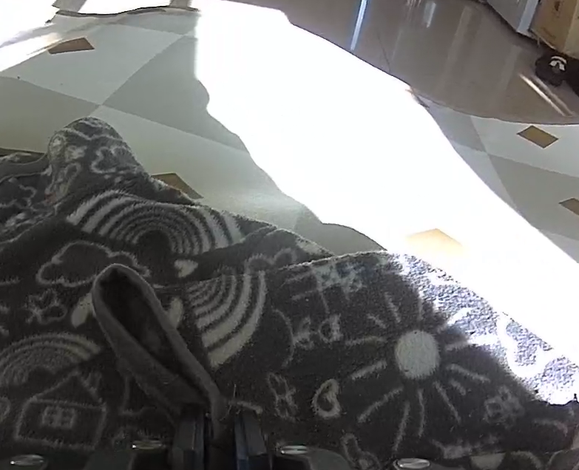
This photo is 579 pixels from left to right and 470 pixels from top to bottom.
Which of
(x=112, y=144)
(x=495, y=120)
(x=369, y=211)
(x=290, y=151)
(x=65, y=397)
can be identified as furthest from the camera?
(x=495, y=120)

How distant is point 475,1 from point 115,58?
2426 millimetres

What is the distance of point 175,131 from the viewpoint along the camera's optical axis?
382 millimetres

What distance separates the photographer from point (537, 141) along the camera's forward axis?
1.981 feet

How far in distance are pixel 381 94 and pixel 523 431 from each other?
47.1 centimetres

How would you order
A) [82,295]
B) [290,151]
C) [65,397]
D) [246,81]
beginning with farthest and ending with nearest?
[246,81]
[290,151]
[82,295]
[65,397]

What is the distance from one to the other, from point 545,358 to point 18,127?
1.102 ft

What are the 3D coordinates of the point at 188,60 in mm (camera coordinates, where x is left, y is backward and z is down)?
(88, -484, -161)

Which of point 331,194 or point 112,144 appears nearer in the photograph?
point 112,144

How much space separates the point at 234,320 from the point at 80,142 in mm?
124

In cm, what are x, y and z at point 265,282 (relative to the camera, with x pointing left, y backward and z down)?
(0.9, -21.5, 1.9)

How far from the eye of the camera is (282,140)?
1.350 ft

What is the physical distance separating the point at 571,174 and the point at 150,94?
0.43 m

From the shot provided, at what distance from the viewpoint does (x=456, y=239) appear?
0.32 meters

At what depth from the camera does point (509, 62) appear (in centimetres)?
174.9

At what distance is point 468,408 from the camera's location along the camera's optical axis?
167 millimetres

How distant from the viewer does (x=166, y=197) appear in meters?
0.25

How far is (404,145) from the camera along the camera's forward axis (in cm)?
48.9

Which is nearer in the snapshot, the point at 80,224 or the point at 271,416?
the point at 271,416

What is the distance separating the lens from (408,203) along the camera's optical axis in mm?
358

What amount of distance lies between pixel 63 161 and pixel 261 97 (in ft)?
0.81

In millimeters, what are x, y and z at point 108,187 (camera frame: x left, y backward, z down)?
(81, -240, -22)

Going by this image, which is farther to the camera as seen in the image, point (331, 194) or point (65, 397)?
point (331, 194)
